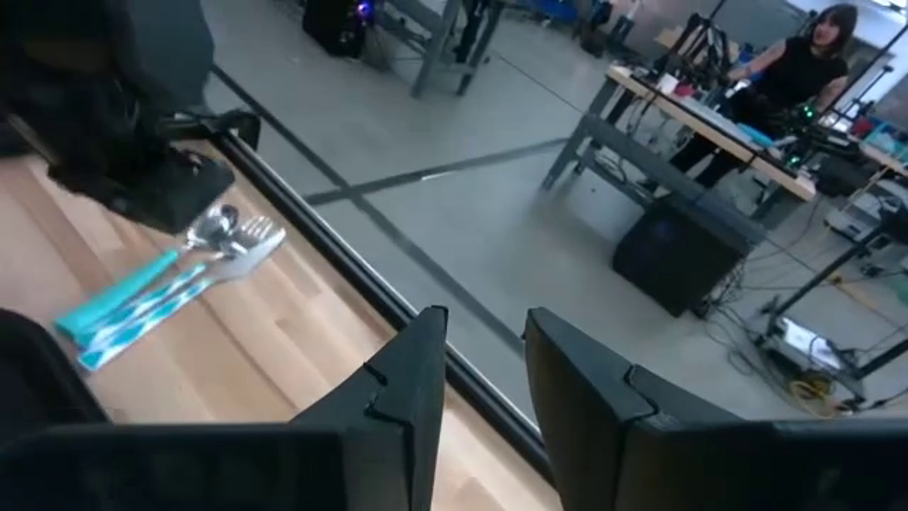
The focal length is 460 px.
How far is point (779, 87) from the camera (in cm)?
274.4
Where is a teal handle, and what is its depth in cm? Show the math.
Position in the image: (87, 314)
Opposite edges: (64, 329), (176, 260)
Apparent size = √((176 - 64)² + (329 - 260)²) = 132 px
True size ≈ 10.5 cm
Depth = focal length · true size / apparent size = 460 · 10.5 / 132 = 36.6 cm
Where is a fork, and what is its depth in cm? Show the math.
Position in the image: (253, 232)
Opposite edges: (83, 347), (270, 220)
Apparent size = √((270 - 83)² + (347 - 220)²) = 226 px
True size ≈ 21.8 cm
Depth = focal length · true size / apparent size = 460 · 21.8 / 226 = 44.4 cm
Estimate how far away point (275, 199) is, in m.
0.538
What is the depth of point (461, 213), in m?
2.408
